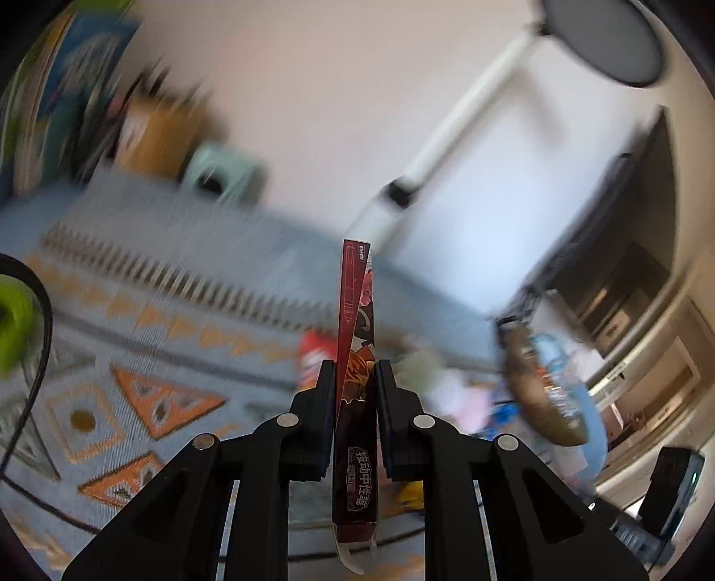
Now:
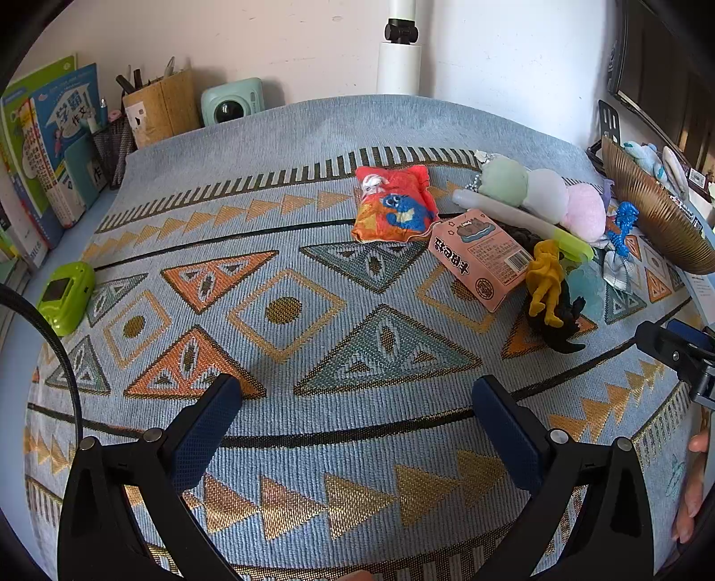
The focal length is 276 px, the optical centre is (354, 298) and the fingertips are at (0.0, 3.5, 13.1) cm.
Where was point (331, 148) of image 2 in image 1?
[289, 286]
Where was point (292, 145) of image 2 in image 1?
[255, 260]
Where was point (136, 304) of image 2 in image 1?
[83, 394]
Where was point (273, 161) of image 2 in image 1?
[232, 271]
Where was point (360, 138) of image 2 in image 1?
[317, 286]
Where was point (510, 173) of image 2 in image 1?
[427, 370]
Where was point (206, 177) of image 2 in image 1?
[165, 252]
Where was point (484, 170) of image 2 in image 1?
[409, 361]
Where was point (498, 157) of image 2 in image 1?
[422, 346]
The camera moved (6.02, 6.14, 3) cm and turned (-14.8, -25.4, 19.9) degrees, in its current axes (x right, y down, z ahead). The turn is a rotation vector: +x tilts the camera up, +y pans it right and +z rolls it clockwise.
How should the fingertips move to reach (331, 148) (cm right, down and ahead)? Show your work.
In image 1: (289, 286)
Lens distortion: too large to triangulate
Depth ≈ 22.6 cm
Right of the camera ≈ -2.1 cm
Down from the camera ≈ -13.8 cm
Offset = (right, down, depth) − fingertips = (-2.1, -13.8, 22.6) − (0.0, 3.5, 13.1) = (-2.1, -17.3, 9.5) cm
Between the fingers? no
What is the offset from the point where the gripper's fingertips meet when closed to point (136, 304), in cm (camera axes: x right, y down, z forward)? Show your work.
In image 1: (83, 394)
Lens distortion: too large to triangulate
Depth ≈ 13.7 cm
Right of the camera ≈ -14.1 cm
Down from the camera ≈ 0.4 cm
Offset = (right, down, depth) − fingertips = (-14.1, 0.4, 13.7) − (0.0, 3.5, 13.1) = (-14.1, -3.1, 0.6) cm
Between the fingers? no
